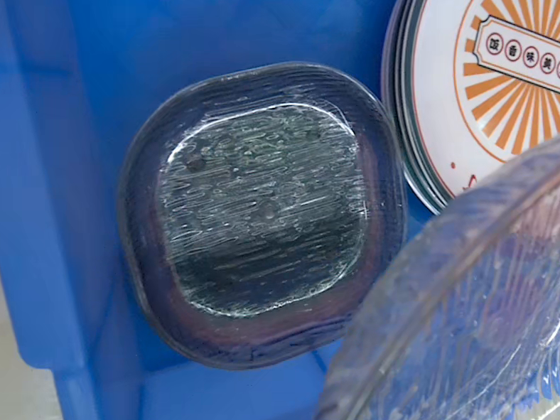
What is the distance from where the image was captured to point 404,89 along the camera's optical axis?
0.767ft

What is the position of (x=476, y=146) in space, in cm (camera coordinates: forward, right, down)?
(26.1, 11.1, -3.4)

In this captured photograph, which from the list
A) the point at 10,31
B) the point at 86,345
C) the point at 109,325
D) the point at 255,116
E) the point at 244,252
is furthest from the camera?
the point at 244,252

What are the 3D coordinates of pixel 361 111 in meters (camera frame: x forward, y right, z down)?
(0.240, 0.042, -0.048)

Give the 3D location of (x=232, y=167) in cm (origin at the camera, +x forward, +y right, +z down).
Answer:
(23.9, -2.3, -2.1)

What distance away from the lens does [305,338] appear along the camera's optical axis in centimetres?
26.2

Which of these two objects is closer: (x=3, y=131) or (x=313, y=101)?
(x=3, y=131)

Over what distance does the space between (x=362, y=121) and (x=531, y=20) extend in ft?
0.376

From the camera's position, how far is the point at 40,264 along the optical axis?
161 millimetres

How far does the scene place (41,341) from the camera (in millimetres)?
167

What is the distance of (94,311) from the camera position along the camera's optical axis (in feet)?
0.620

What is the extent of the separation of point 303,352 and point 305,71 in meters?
0.137

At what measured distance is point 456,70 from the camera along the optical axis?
9.85 inches

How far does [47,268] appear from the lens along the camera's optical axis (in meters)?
0.162

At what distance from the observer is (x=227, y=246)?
248 mm

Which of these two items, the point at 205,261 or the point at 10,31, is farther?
the point at 205,261

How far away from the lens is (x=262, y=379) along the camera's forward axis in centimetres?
25.8

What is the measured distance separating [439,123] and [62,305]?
195mm

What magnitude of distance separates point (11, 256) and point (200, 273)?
9.9cm

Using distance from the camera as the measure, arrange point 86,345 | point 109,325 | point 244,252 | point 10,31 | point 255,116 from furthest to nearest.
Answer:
point 244,252 → point 255,116 → point 109,325 → point 86,345 → point 10,31

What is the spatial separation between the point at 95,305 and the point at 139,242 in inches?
1.64

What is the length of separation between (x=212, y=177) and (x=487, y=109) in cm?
15.5

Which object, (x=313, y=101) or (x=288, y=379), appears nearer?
(x=313, y=101)
